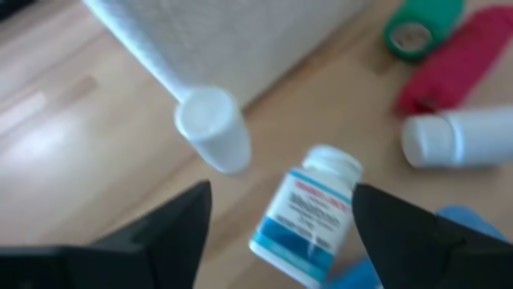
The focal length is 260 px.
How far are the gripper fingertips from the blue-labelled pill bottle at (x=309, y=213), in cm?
5.6
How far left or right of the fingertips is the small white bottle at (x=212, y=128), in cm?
left by 3.6
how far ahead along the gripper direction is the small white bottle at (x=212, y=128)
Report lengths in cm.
4.3
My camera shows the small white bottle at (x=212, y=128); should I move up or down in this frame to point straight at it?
up
